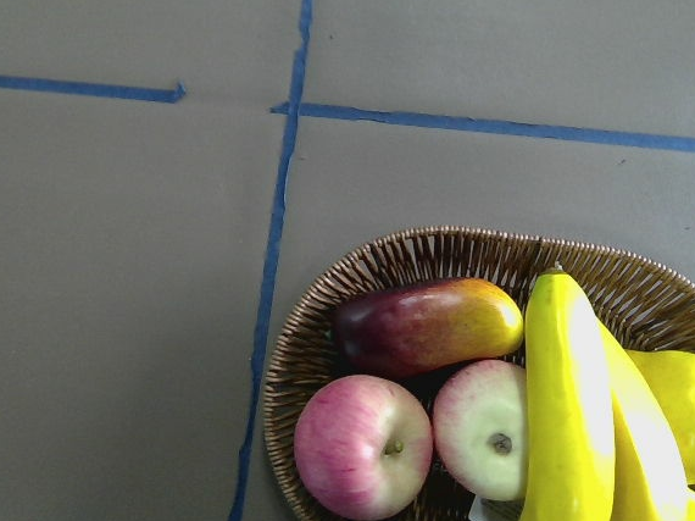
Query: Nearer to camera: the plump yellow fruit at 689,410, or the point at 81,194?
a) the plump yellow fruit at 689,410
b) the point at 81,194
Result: a
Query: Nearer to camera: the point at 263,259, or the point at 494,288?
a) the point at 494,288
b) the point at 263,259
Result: a
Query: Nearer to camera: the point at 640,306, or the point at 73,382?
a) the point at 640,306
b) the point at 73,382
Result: a
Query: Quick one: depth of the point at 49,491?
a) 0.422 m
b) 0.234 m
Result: a
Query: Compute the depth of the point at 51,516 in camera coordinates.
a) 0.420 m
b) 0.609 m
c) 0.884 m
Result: a
